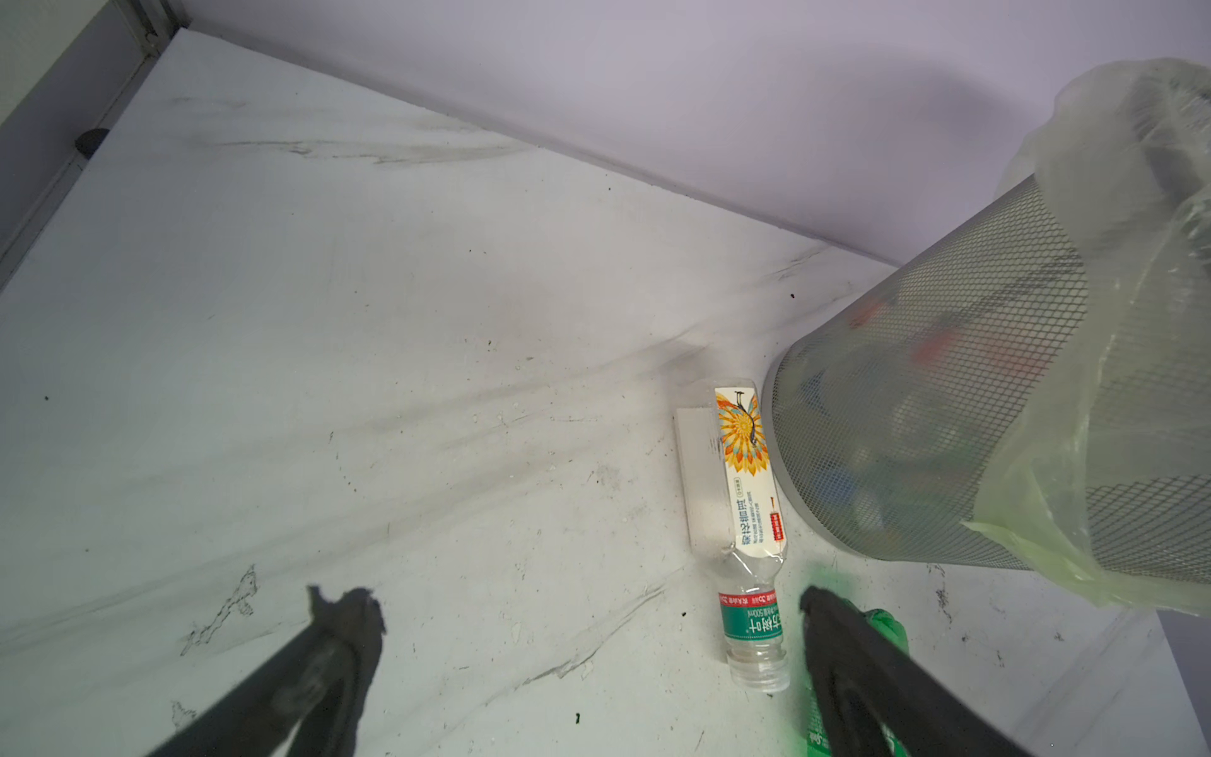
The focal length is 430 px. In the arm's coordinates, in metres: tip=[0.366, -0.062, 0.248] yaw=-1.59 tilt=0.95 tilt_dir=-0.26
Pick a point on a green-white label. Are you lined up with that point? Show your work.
Green-white label: at (750, 610)
Where the gripper would land if it went straight down: (492, 596)
Error right in the image ≈ 0.173 m
Error up in the image ≈ -0.010 m
Image right, in the arm's axes = (cos(yaw), sin(yaw)) = (cos(-1.59), sin(-1.59)) = (-0.019, -1.000)
Image up, in the arm's axes = (-sin(yaw), cos(yaw)) = (1.000, -0.019)
Move = error right × image right + error up × image up = 0.173 × (-0.019, -1.000) + (-0.010) × (1.000, -0.019) = (-0.013, -0.173) m
Target = tip + move = (0.366, -0.062) + (-0.013, -0.173) = (0.353, -0.235) m
Length of the move = √((-0.013)² + (-0.173)²) = 0.173 m
Lined up (within 0.02 m)? 0.173 ≥ 0.02, so no
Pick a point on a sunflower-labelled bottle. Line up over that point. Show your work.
Sunflower-labelled bottle: at (733, 513)
Where the gripper would land if it went straight down: (492, 596)
Error right in the image ≈ 0.156 m
Error up in the image ≈ 0.048 m
Image right, in the arm's axes = (cos(yaw), sin(yaw)) = (cos(-1.59), sin(-1.59)) = (-0.019, -1.000)
Image up, in the arm's axes = (-sin(yaw), cos(yaw)) = (1.000, -0.019)
Move = error right × image right + error up × image up = 0.156 × (-0.019, -1.000) + 0.048 × (1.000, -0.019) = (0.045, -0.157) m
Target = tip + move = (0.366, -0.062) + (0.045, -0.157) = (0.411, -0.219) m
Length of the move = √(0.045² + (-0.157)²) = 0.163 m
Lined up already (within 0.02 m)? 0.163 ≥ 0.02, so no
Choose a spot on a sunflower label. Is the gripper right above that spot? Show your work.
Sunflower label: at (742, 434)
Where the gripper would land if it went straight down: (492, 596)
Error right in the image ≈ 0.167 m
Error up in the image ≈ 0.101 m
Image right, in the arm's axes = (cos(yaw), sin(yaw)) = (cos(-1.59), sin(-1.59)) = (-0.019, -1.000)
Image up, in the arm's axes = (-sin(yaw), cos(yaw)) = (1.000, -0.019)
Move = error right × image right + error up × image up = 0.167 × (-0.019, -1.000) + 0.101 × (1.000, -0.019) = (0.098, -0.169) m
Target = tip + move = (0.366, -0.062) + (0.098, -0.169) = (0.464, -0.231) m
Length of the move = √(0.098² + (-0.169)²) = 0.195 m
Lined up (within 0.02 m)? 0.195 ≥ 0.02, so no
